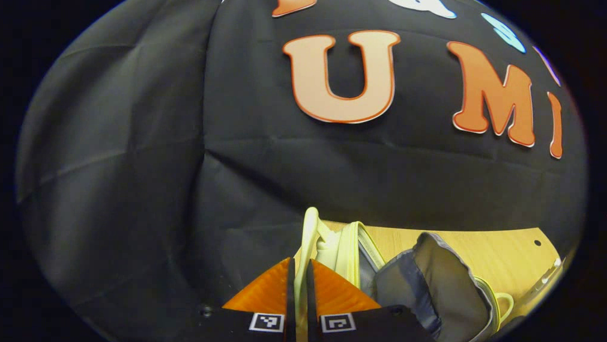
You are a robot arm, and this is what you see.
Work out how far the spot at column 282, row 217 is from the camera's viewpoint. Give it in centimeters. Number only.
73.2
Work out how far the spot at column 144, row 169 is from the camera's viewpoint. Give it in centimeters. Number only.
47.7
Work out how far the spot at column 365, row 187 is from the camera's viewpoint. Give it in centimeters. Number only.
59.8
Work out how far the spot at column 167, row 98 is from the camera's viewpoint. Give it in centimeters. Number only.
51.1
